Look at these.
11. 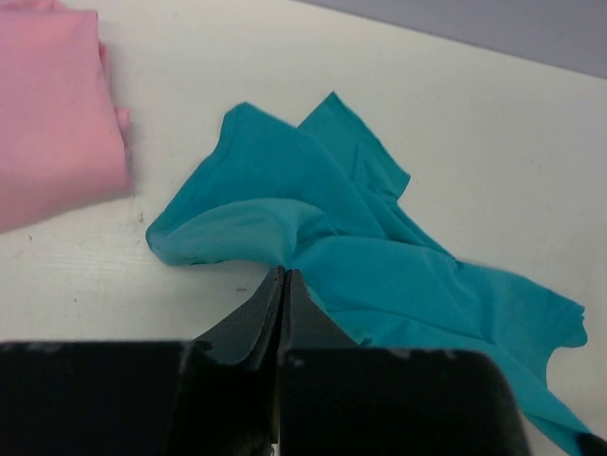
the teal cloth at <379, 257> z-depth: 422mm.
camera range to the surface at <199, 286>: 383mm.
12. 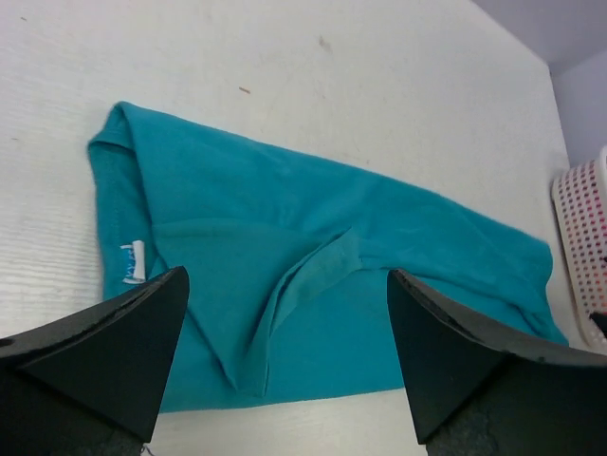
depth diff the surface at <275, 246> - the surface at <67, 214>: 65mm.
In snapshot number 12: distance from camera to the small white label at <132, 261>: 233mm.
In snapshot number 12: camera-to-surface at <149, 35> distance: 283mm.
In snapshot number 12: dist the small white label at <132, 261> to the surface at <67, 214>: 47mm.
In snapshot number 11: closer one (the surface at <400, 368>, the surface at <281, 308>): The surface at <400, 368>.
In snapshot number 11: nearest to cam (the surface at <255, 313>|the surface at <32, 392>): The surface at <32, 392>.
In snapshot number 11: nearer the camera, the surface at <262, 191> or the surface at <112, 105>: The surface at <112, 105>.
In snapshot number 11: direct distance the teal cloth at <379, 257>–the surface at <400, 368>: 399mm.
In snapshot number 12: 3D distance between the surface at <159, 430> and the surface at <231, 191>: 165mm.
